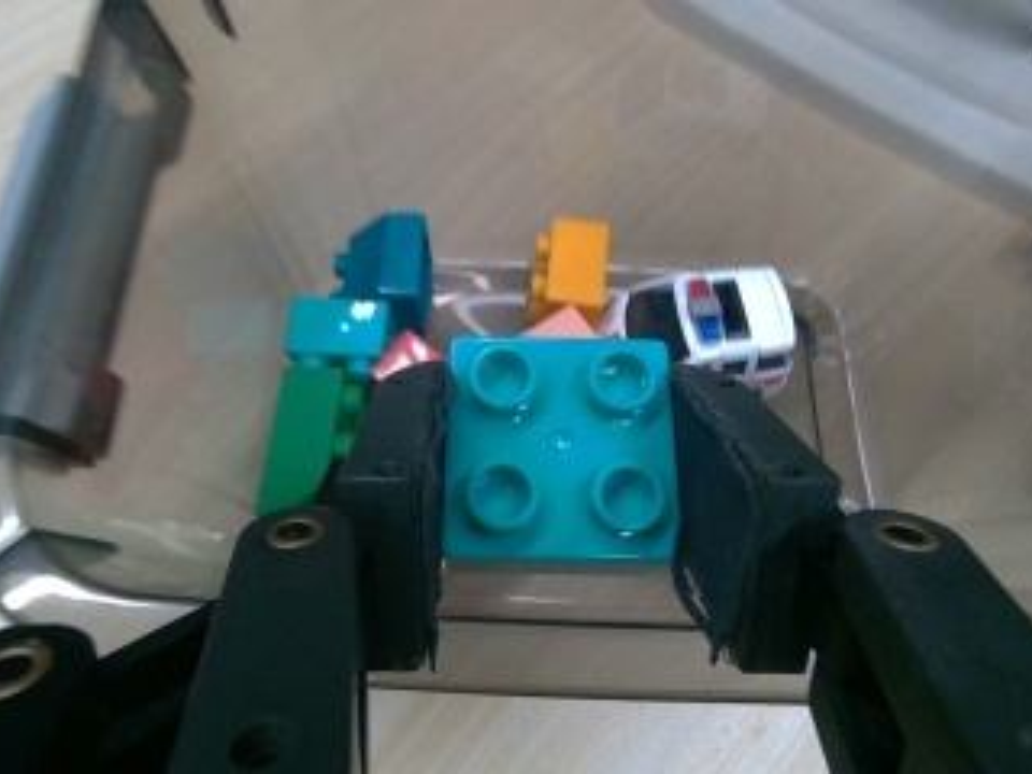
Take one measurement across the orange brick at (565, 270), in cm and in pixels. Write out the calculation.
Real span ~ 2.7 cm
Endpoints: (529, 269), (606, 273)
Span in pixels = sqrt((606 - 529)**2 + (273 - 269)**2) = 77 px
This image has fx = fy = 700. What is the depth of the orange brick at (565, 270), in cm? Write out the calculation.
Distance = focal length * real span / span in pixels = 700 * 2.7 / 77 = 24.5 cm
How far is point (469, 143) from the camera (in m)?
0.295
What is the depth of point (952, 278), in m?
0.275
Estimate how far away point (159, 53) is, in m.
0.156
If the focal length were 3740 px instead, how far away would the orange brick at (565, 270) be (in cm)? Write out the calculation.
Distance = focal length * real span / span in pixels = 3740 * 2.7 / 77 = 131.1 cm
